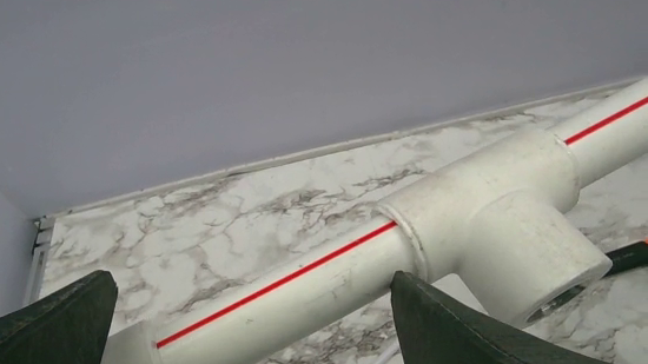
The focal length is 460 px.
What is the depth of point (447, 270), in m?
0.15
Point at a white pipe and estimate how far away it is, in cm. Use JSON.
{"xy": [345, 273], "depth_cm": 14.4}
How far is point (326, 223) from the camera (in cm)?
63.7
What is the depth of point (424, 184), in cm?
15.5
